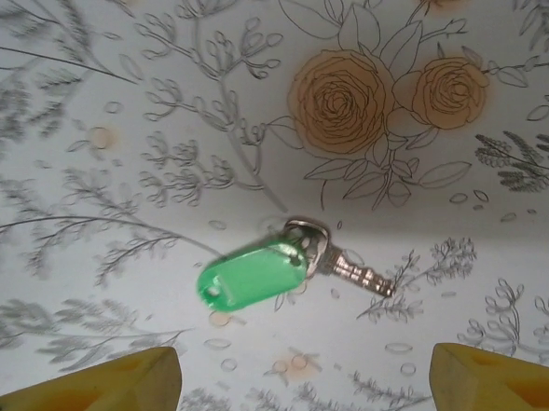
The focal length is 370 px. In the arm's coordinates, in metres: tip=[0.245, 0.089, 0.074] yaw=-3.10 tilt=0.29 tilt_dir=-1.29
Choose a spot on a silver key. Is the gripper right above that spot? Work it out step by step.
Silver key: pixel (328, 260)
Spot straight below the gripper: (313, 285)
Gap right in the image ≈ 0.006 m
Gap up in the image ≈ 0.011 m
Image right, in the arm's axes = (cos(yaw), sin(yaw)) = (cos(-3.10), sin(-3.10)) = (-0.999, -0.042)
Image up, in the arm's axes = (-sin(yaw), cos(yaw)) = (0.042, -0.999)
Move = gap right * image right + gap up * image up = 0.006 * (-0.999, -0.042) + 0.011 * (0.042, -0.999) = (-0.006, -0.011) m
New position = tip + move = (0.245, 0.089) + (-0.006, -0.011) = (0.239, 0.078) m
Distance to move = sqrt((-0.006)^2 + (-0.011)^2) = 0.013 m
Lined up (within 0.02 m)? 0.013 < 0.02, so yes
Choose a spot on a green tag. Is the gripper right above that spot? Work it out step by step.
Green tag: pixel (255, 274)
Spot straight below the gripper: (313, 285)
Gap right in the image ≈ -0.023 m
Gap up in the image ≈ 0.006 m
Image right, in the arm's axes = (cos(yaw), sin(yaw)) = (cos(-3.10), sin(-3.10)) = (-0.999, -0.042)
Image up, in the arm's axes = (-sin(yaw), cos(yaw)) = (0.042, -0.999)
Move = gap right * image right + gap up * image up = -0.023 * (-0.999, -0.042) + 0.006 * (0.042, -0.999) = (0.023, -0.005) m
New position = tip + move = (0.245, 0.089) + (0.023, -0.005) = (0.268, 0.084) m
Distance to move = sqrt(0.023^2 + (-0.005)^2) = 0.024 m
Lined up (within 0.02 m)? 0.024 >= 0.02, so no
